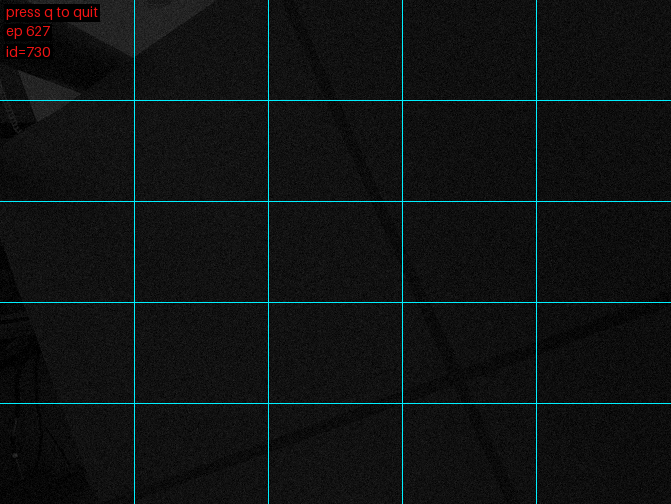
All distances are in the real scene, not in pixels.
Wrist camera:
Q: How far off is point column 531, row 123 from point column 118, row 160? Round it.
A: 39cm
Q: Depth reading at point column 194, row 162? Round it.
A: 47cm
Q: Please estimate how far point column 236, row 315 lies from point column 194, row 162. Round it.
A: 15cm
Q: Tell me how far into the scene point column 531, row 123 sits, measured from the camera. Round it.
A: 39cm
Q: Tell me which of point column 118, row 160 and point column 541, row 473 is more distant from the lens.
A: point column 118, row 160
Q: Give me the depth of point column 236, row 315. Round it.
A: 46cm
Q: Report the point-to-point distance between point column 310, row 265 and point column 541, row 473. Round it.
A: 26cm
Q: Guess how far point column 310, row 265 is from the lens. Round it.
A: 44cm
